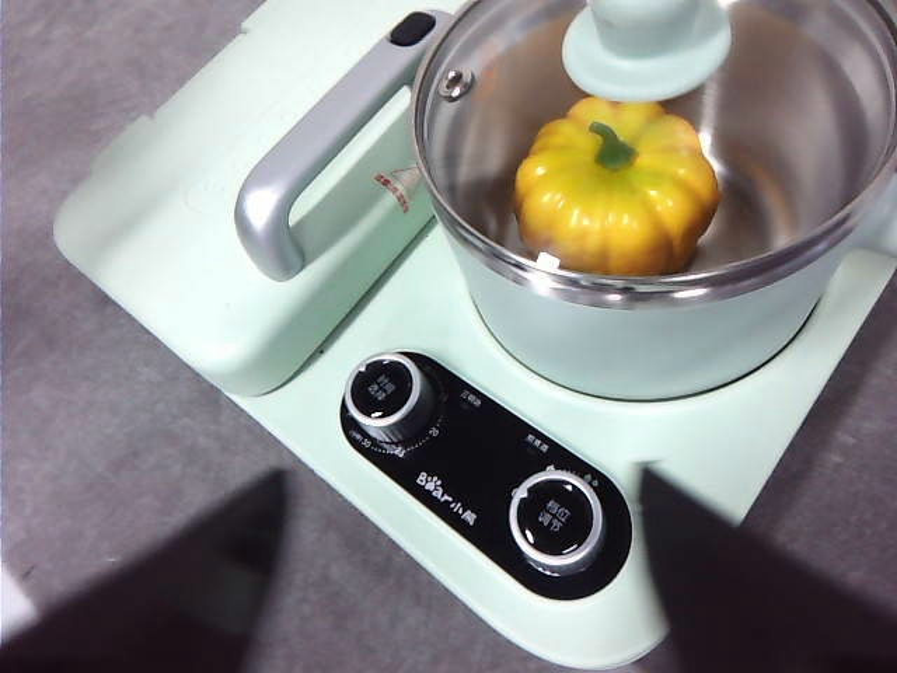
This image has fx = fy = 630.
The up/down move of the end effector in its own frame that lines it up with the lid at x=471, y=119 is 6 centimetres up.
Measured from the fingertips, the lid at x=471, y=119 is 17 centimetres away.
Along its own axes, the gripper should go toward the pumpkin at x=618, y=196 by 6 centimetres right and 3 centimetres up.
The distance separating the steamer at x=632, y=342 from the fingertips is 11 centimetres.
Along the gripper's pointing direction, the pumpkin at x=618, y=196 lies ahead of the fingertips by 14 centimetres.
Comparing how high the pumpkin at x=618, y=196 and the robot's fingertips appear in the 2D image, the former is higher.
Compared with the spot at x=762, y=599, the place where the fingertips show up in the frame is higher.
